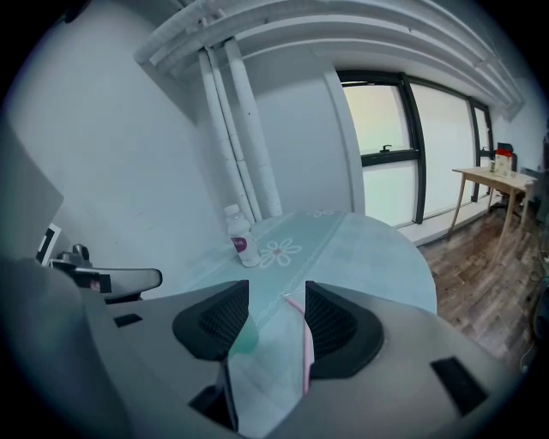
open gripper how much for the bottle located at (x=238, y=229)? Measure in inches.
Roughly 2.4 in.
